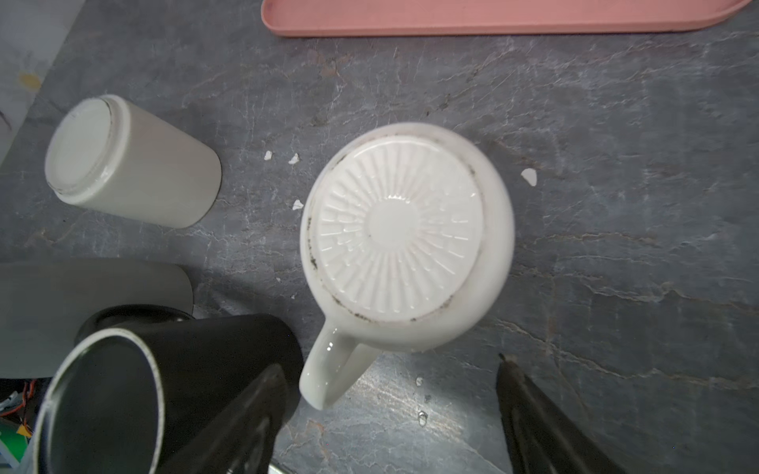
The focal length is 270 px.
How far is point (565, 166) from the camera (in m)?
0.176
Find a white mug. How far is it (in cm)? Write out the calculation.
Location: (407, 226)
Opposite edges: (303, 266), (509, 266)
Size in the image = 509 − 303 = 206 px
True size ≈ 8.1 cm
Distance from the camera = focal length × true size ÷ size in the image = 270 × 8.1 ÷ 206 = 10.6 cm
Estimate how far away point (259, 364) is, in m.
0.162
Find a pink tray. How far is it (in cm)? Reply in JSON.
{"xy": [291, 17], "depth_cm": 27.2}
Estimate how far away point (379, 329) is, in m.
0.098
